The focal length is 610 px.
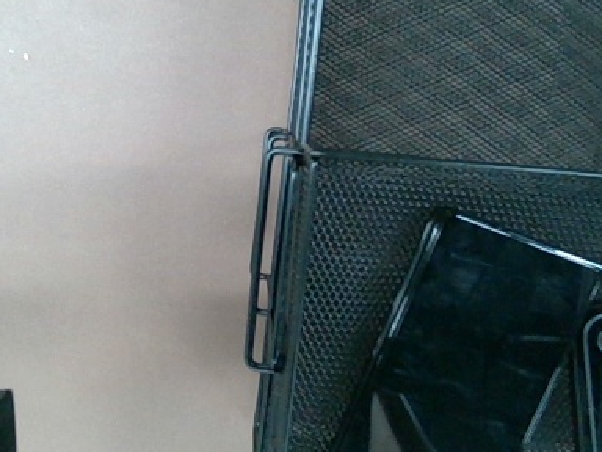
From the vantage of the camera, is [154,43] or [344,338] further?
[154,43]

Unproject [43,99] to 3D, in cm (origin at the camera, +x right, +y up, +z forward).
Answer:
(-15.2, 7.4, 34.1)

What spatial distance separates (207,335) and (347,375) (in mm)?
133

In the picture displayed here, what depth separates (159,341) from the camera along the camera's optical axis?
1.243 feet

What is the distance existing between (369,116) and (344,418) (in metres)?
0.179

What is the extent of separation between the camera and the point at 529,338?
24.9 centimetres

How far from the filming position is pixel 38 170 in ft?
1.146

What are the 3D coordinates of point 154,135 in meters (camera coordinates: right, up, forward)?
(-0.087, 0.054, 0.352)

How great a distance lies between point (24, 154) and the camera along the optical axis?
34.6cm

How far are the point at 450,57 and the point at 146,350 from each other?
0.841 feet

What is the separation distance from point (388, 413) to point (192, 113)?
0.251m

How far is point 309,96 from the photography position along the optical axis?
24.1 centimetres

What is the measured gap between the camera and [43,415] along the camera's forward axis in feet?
1.251

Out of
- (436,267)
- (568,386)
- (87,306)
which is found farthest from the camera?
(87,306)

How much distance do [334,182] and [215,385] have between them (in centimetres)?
19.3

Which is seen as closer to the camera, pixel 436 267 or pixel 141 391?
pixel 436 267

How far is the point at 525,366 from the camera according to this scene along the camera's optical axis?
25.1 centimetres

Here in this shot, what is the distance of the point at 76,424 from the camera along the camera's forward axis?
38.5 centimetres

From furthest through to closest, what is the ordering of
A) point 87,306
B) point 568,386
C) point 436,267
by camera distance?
point 87,306
point 568,386
point 436,267

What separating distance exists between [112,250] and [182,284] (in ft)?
0.158

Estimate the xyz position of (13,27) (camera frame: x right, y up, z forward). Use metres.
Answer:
(-0.167, 0.115, 0.331)

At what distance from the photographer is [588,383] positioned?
0.839 feet

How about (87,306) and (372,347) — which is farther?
(87,306)
